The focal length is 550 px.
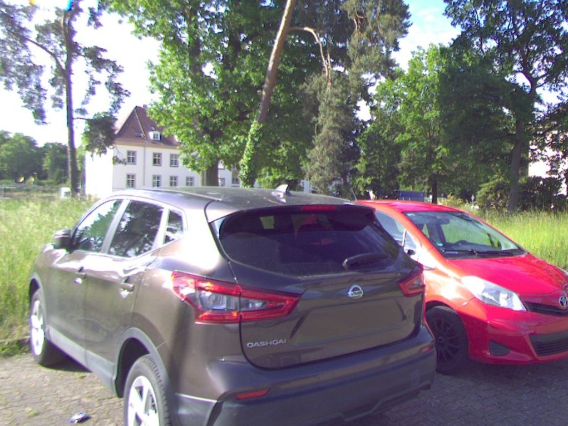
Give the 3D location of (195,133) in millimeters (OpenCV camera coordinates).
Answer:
(-4731, -4234, 31246)

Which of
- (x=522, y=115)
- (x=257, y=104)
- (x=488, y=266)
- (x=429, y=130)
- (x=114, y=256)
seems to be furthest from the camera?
(x=429, y=130)

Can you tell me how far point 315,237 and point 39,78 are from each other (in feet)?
148

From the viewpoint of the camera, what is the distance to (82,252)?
449 cm

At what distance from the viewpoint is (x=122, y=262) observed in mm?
3784

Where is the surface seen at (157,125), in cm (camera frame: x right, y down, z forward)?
(-701, -475, 3245)

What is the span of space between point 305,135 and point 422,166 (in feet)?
98.8

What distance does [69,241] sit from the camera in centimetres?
478

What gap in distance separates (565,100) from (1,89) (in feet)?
127

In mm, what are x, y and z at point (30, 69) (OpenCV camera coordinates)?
(-18328, -10185, 43475)

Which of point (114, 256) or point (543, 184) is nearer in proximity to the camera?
point (114, 256)

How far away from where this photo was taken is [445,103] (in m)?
31.3

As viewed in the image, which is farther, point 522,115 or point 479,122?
point 479,122

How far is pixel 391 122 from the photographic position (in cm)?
5995

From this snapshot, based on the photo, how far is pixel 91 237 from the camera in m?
4.64

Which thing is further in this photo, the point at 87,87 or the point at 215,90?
the point at 87,87

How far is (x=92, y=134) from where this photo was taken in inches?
1661

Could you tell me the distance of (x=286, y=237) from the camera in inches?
144

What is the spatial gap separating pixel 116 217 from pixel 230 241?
104 cm

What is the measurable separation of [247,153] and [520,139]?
17615 mm

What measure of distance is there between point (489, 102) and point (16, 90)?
33501mm

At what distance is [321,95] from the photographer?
82.8 ft

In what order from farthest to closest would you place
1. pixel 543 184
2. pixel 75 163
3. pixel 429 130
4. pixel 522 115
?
pixel 429 130 → pixel 75 163 → pixel 543 184 → pixel 522 115
